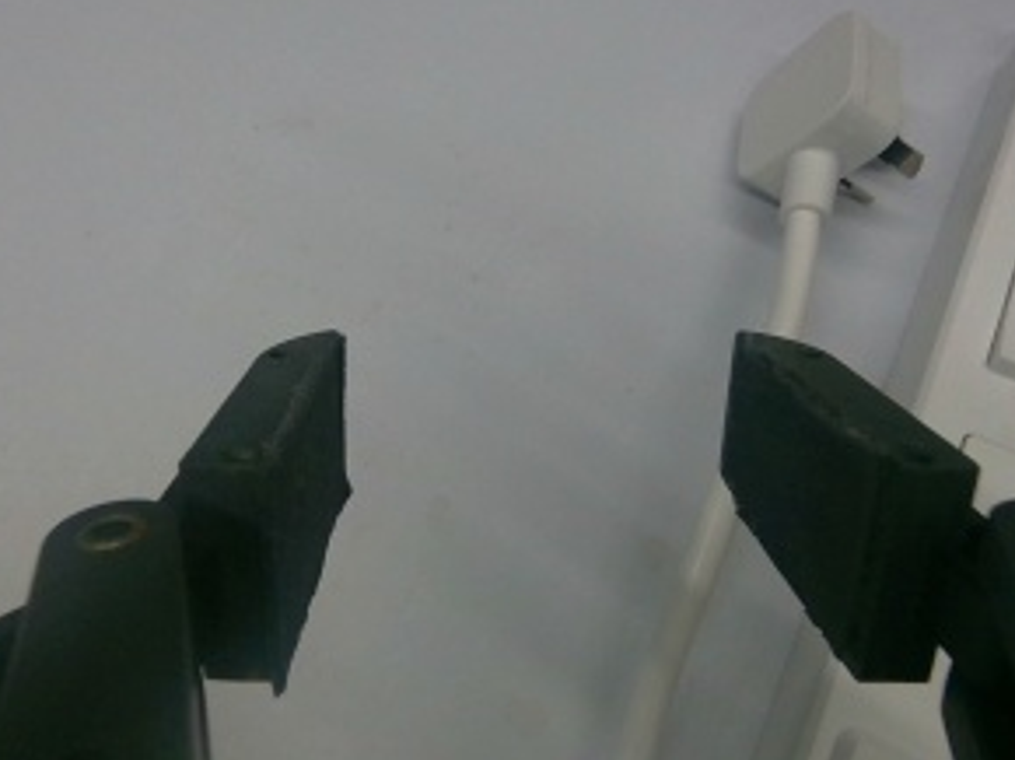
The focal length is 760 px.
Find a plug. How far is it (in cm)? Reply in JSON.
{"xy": [820, 113], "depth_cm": 16.8}
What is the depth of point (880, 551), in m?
0.070
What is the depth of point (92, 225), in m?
0.214
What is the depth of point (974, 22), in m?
0.214
